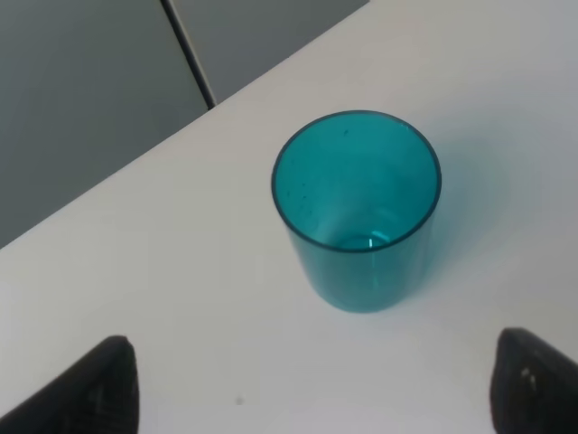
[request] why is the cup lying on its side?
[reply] it isn't on its side, the cup is standing upright.
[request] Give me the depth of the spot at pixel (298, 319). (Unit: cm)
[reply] Approx. 29.8 cm.
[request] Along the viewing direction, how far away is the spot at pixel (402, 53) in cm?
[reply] Approx. 37.5 cm.
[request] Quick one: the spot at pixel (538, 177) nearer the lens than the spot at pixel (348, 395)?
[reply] No.
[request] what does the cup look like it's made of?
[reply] see-through plastic or glass
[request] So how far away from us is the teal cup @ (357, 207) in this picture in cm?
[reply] Approx. 30.5 cm.
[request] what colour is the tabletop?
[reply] the tabletop is white.
